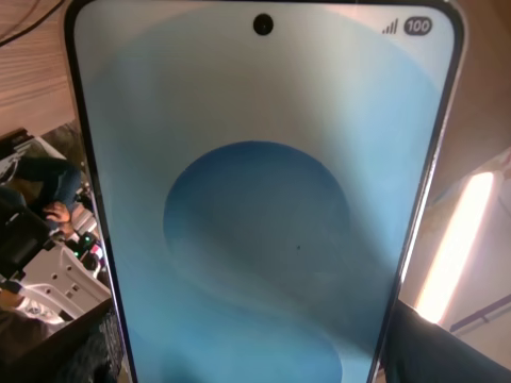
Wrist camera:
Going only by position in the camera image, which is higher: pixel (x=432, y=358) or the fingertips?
The fingertips.

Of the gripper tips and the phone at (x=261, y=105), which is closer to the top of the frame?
The phone at (x=261, y=105).

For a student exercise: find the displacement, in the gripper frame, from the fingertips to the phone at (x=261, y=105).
Right by 0.2 cm; up by 5.7 cm; back by 0.1 cm.

